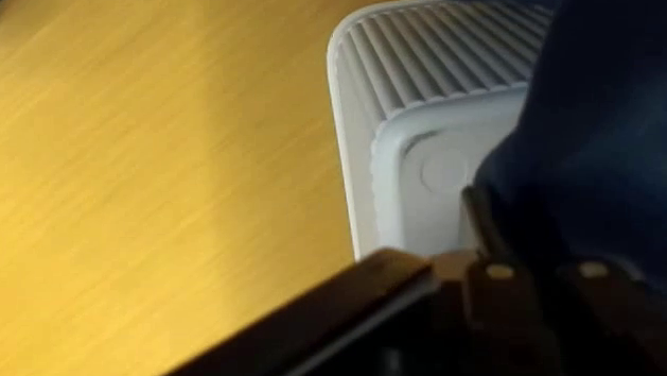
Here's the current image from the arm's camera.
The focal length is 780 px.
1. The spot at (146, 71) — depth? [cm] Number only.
38.1
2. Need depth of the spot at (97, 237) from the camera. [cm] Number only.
40.8
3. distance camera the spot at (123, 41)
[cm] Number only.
37.7
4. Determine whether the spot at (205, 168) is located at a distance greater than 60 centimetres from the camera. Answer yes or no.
No.
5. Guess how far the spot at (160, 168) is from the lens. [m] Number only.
0.396
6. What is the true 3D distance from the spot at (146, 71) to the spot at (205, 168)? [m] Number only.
0.055
